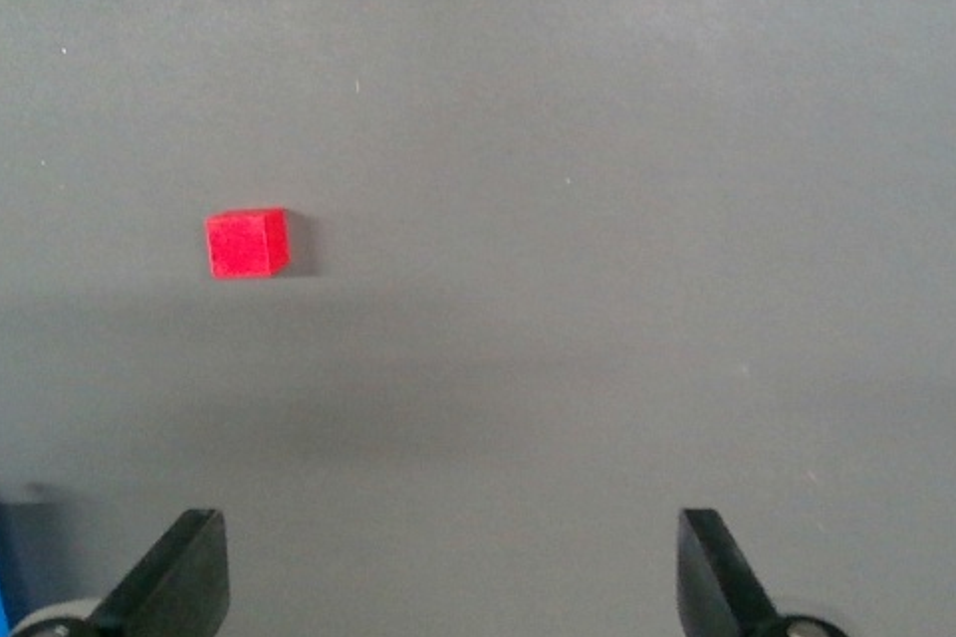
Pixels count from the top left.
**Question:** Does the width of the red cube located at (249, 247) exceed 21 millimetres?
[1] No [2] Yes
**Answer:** [2] Yes

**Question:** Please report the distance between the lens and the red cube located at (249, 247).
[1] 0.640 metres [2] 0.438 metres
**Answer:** [2] 0.438 metres

